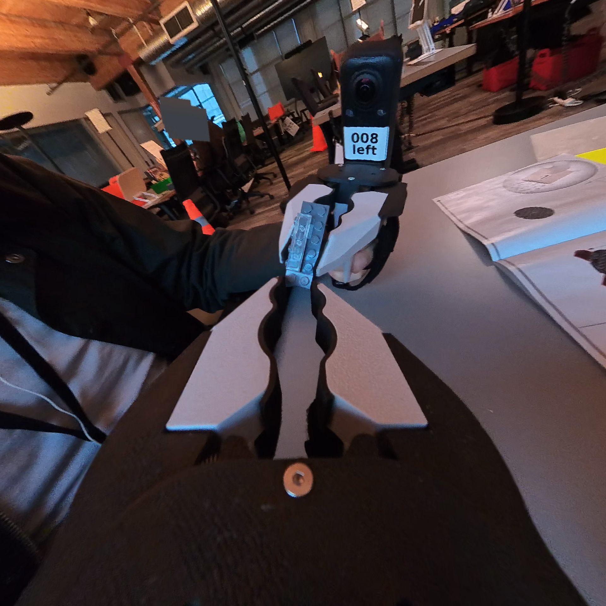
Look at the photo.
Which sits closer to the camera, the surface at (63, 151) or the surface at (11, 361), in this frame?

The surface at (11, 361).

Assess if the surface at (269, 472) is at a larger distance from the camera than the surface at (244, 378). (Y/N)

N.

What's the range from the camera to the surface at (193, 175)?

About 2394 millimeters from the camera.

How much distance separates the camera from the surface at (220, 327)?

98 millimeters.

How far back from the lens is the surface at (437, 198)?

It's 406 millimeters away.

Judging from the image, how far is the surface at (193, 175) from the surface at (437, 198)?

Estimated: 2563 millimeters.

